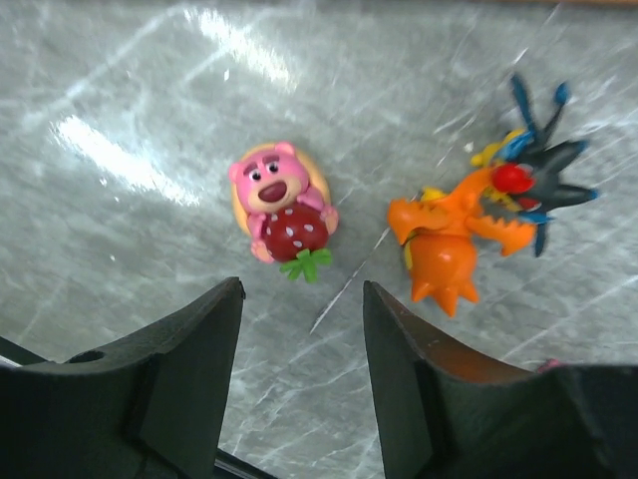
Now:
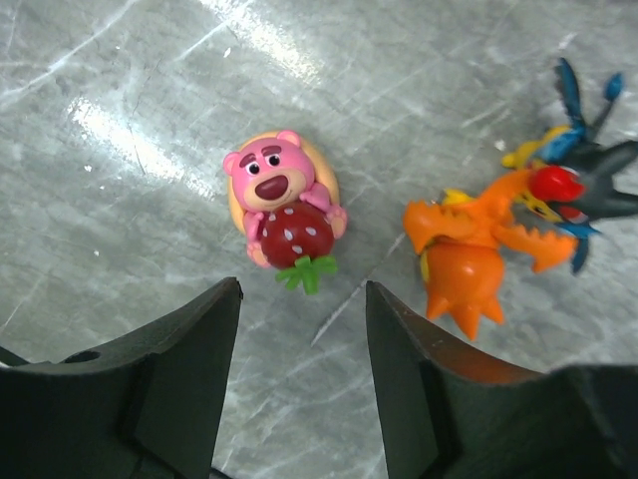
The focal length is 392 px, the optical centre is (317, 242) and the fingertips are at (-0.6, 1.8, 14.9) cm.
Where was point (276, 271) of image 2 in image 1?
[279, 265]
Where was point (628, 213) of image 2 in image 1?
[577, 201]
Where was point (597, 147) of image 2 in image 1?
[545, 147]
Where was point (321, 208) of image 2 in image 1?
[316, 208]
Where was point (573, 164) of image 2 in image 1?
[527, 161]
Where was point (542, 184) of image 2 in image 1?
[502, 179]
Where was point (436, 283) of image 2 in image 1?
[418, 270]
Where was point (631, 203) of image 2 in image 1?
[576, 192]
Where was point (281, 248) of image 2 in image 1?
[283, 243]
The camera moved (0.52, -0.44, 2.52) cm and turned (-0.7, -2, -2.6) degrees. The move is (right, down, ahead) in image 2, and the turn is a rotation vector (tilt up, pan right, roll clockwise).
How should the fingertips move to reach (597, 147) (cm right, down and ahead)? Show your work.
In image 1: (545, 147)
Lens distortion: small
Corrected for the turn = (545, 147) rotated by (0.7, 2, 2.6) degrees = (569, 151)
Shift in x = 569 − 597 = -28 px
Pixels from centre = 569 − 317 = 252 px
Depth = (focal length × move right − pixels from centre × move ahead) / shift = (392 × 0.52 − 252 × 2.52) / (-28) = (203.84 − 635.04) / (-28) = -431.2 / (-28) = 15.4 cm
Right of the camera ≈ 11.2 cm
Down from the camera ≈ -3.8 cm
Offset = (right, down, depth) − fingertips = (11.2, -3.8, 15.4) − (-0.6, 1.8, 14.9) = (11.8, -5.6, 0.5) cm
Between the fingers? no
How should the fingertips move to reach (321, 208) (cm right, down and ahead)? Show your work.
In image 1: (316, 208)
Lens distortion: small
Corrected for the turn = (316, 208) rotated by (0.7, 2, 2.6) degrees = (331, 203)
Shift in x = 331 − 321 = 10 px
Pixels from centre = 331 − 317 = 14 px
Depth = (focal length × move right − pixels from centre × move ahead) / shift = (392 × 0.52 − 14 × 2.52) / 10 = (203.84 − 35.28) / 10 = 168.56 / 10 = 16.9 cm
Right of the camera = (x − centre x) × depth / focal length = (321 − 317) × 16.9 / 392 = 0.2 cm
Down from the camera = (y − centre y) × depth / focal length = (208 − 242) × 16.9 / 392 = -1.5 cm
Offset = (right, down, depth) − fingertips = (0.2, -1.5, 16.9) − (-0.6, 1.8, 14.9) = (0.8, -3.3, 2.0) cm
Between the fingers? no
